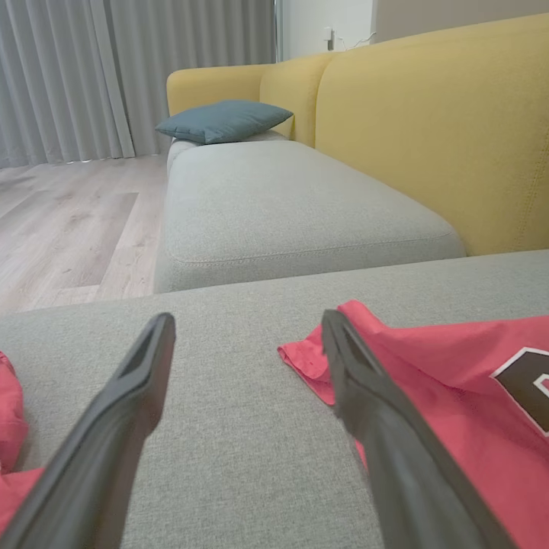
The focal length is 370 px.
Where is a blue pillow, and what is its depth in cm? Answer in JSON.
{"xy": [223, 121], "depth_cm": 161.0}
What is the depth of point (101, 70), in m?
3.19
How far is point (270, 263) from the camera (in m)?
0.62
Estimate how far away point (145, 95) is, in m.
3.36
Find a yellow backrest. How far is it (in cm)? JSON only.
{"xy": [505, 121], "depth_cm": 60.3}
